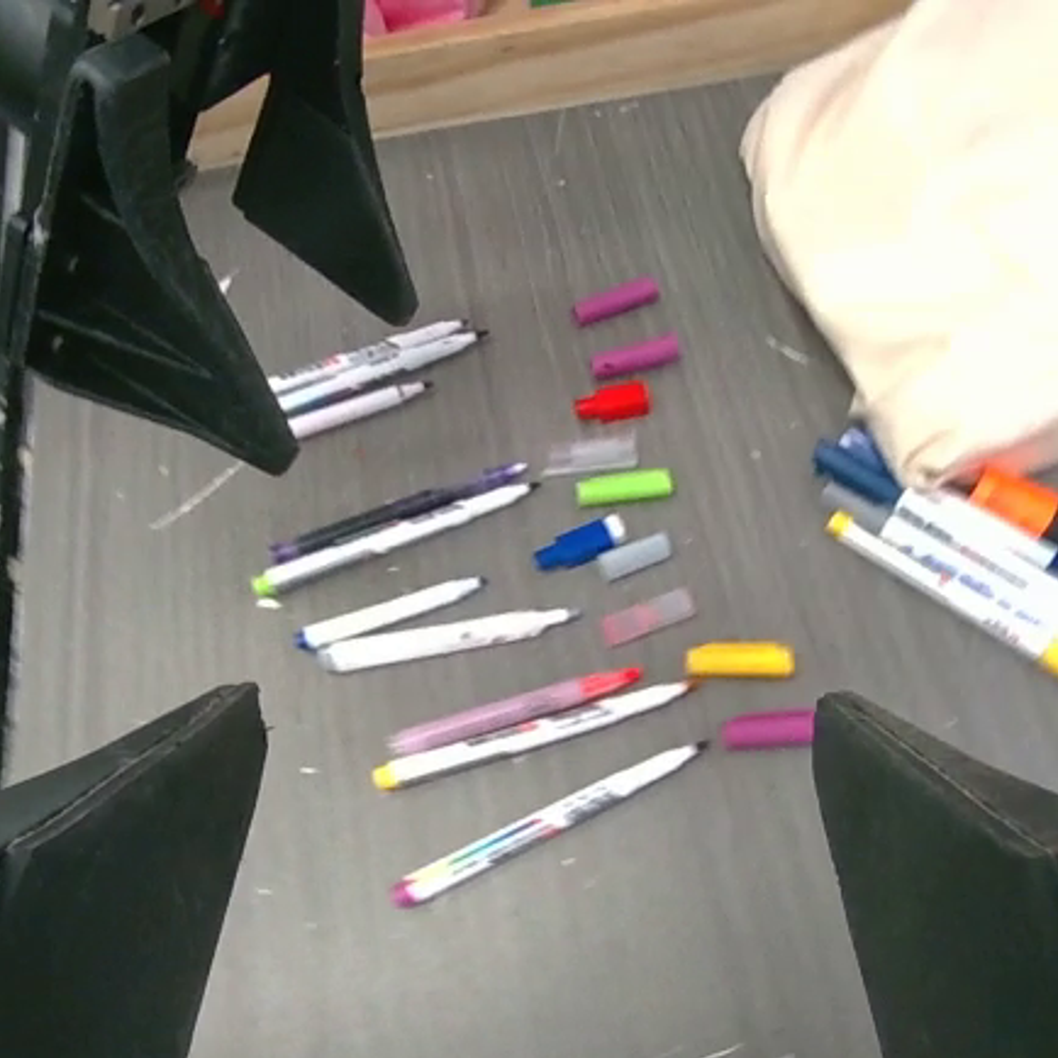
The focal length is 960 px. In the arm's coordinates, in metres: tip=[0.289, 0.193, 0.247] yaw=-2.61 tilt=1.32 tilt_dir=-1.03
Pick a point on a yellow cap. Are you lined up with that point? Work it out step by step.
Yellow cap: pixel (739, 659)
Where the gripper would land, going straight down: (553, 912)
Offset right in the picture ≈ 0.075 m
Offset up in the picture ≈ 0.096 m
Picture right, in the arm's axes = (cos(yaw), sin(yaw)) = (cos(-2.61), sin(-2.61)) = (-0.862, -0.507)
Picture up, in the arm's axes = (-sin(yaw), cos(yaw)) = (0.507, -0.862)
Move = offset right × picture right + offset up × picture up = 0.075 × (-0.862, -0.507) + 0.096 × (0.507, -0.862) = (-0.016, -0.121) m
New position = tip + move = (0.289, 0.193) + (-0.016, -0.121) = (0.273, 0.072) m
Distance to move = √((-0.016)² + (-0.121)²) = 0.122 m
Lined up (within 0.02 m)? 0.122 ≥ 0.02, so no
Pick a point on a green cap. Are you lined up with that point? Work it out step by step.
Green cap: pixel (622, 488)
Where the gripper would land, going straight down: (553, 912)
Offset right in the picture ≈ 0.030 m
Offset up in the picture ≈ 0.178 m
Picture right, in the arm's axes = (cos(yaw), sin(yaw)) = (cos(-2.61), sin(-2.61)) = (-0.862, -0.507)
Picture up, in the arm's axes = (-sin(yaw), cos(yaw)) = (0.507, -0.862)
Move = offset right × picture right + offset up × picture up = 0.030 × (-0.862, -0.507) + 0.178 × (0.507, -0.862) = (0.064, -0.169) m
New position = tip + move = (0.289, 0.193) + (0.064, -0.169) = (0.353, 0.024) m
Distance to move = √(0.064² + (-0.169)²) = 0.181 m
Lined up (within 0.02 m)? 0.181 ≥ 0.02, so no
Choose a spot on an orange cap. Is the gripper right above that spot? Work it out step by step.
Orange cap: pixel (1017, 500)
Where the gripper would land, going straight down: (553, 912)
Offset right in the picture ≈ 0.195 m
Offset up in the picture ≈ 0.160 m
Picture right, in the arm's axes = (cos(yaw), sin(yaw)) = (cos(-2.61), sin(-2.61)) = (-0.862, -0.507)
Picture up, in the arm's axes = (-sin(yaw), cos(yaw)) = (0.507, -0.862)
Move = offset right × picture right + offset up × picture up = 0.195 × (-0.862, -0.507) + 0.160 × (0.507, -0.862) = (-0.087, -0.237) m
New position = tip + move = (0.289, 0.193) + (-0.087, -0.237) = (0.202, -0.044) m
Distance to move = √((-0.087)² + (-0.237)²) = 0.252 m
Lined up (within 0.02 m)? 0.252 ≥ 0.02, so no
